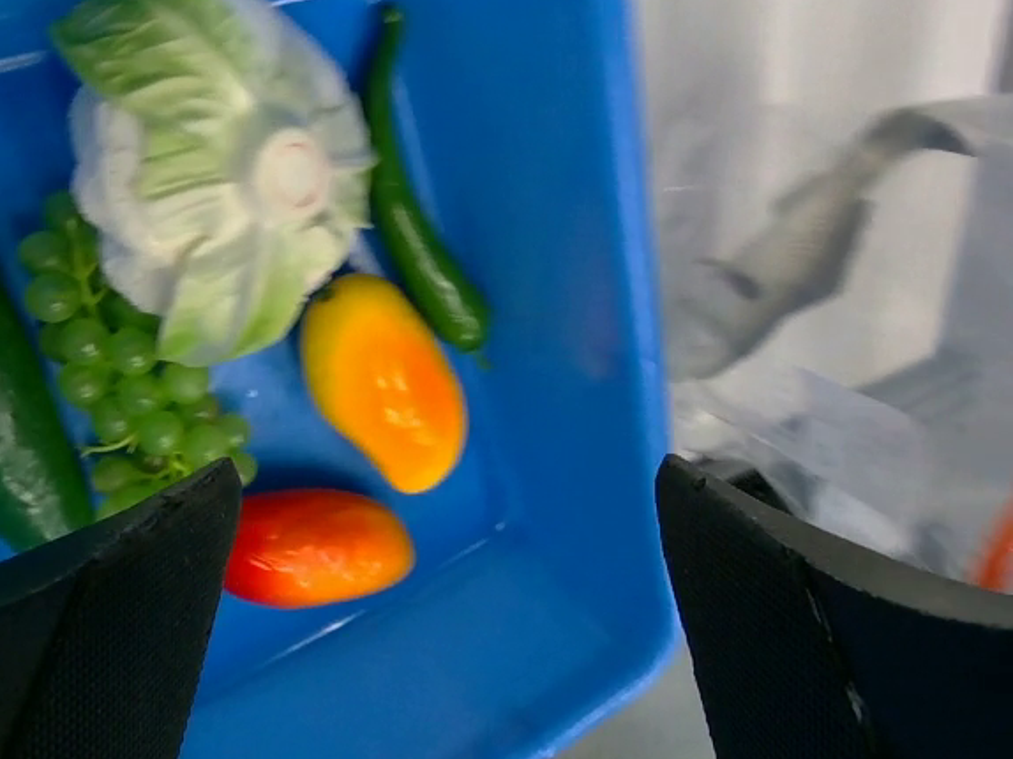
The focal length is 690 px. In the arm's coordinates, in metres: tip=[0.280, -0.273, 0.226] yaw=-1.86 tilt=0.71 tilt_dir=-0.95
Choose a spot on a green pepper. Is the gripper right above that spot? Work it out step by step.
Green pepper: pixel (435, 281)
Spot straight below the gripper: (282, 329)
Error right in the image ≈ 0.086 m
Error up in the image ≈ 0.004 m
Image right, in the arm's axes = (cos(yaw), sin(yaw)) = (cos(-1.86), sin(-1.86)) = (-0.285, -0.958)
Image up, in the arm's axes = (-sin(yaw), cos(yaw)) = (0.958, -0.285)
Move = error right × image right + error up × image up = 0.086 × (-0.285, -0.958) + 0.004 × (0.958, -0.285) = (-0.021, -0.084) m
Goal = tip + move = (0.280, -0.273) + (-0.021, -0.084) = (0.259, -0.357) m
Length of the move = √((-0.021)² + (-0.084)²) = 0.087 m
Lined up (within 0.02 m)? 0.087 ≥ 0.02, so no
